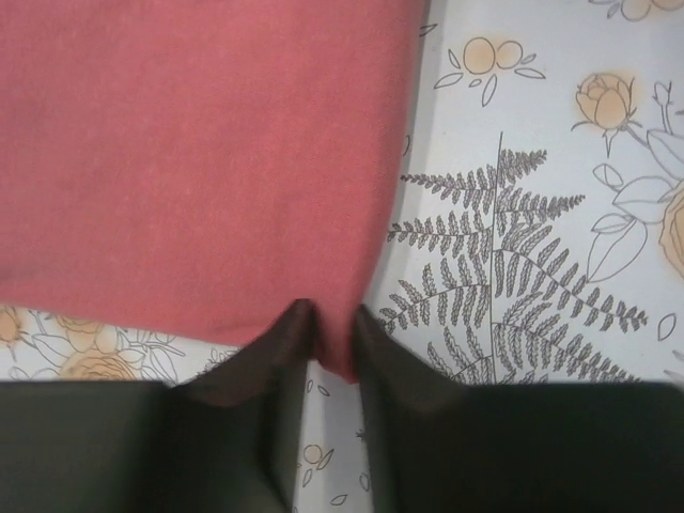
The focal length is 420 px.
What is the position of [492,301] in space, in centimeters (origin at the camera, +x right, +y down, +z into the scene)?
(5.5, 1.4, 14.5)

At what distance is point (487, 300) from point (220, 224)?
10.0 centimetres

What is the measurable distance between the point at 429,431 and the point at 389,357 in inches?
2.13

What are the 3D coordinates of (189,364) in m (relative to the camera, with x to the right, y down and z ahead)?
(-0.057, 0.042, 0.166)

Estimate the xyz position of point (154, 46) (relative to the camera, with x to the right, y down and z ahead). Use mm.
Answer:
(-67, -80, 156)

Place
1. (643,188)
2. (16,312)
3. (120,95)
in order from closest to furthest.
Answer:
(643,188), (120,95), (16,312)

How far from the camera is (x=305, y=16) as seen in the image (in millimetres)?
147

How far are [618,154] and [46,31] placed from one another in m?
0.216

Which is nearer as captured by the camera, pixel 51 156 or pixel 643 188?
pixel 643 188

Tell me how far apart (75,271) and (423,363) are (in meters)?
0.143

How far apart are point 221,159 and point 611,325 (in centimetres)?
14.7

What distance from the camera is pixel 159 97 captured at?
15.6cm

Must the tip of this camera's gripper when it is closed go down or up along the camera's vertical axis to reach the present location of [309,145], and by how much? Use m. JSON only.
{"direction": "up", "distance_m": 0.058}

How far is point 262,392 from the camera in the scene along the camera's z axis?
0.070 meters

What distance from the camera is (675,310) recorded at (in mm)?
135

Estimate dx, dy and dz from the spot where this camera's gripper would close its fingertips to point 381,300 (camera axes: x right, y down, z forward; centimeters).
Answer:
(1.9, -0.3, 0.3)

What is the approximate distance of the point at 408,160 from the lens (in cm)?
15.0

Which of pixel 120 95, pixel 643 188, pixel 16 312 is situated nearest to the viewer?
pixel 643 188

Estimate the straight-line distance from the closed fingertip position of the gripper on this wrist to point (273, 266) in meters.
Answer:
0.026

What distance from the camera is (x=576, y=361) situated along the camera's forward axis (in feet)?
0.461

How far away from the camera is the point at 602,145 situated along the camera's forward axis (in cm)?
13.9

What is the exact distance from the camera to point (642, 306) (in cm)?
13.7

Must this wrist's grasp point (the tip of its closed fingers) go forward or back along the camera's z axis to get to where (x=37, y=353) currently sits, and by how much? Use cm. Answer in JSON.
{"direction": "forward", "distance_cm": 2.9}

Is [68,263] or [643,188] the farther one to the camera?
[68,263]

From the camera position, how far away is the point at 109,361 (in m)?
0.172

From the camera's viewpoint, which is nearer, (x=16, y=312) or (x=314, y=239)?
(x=314, y=239)
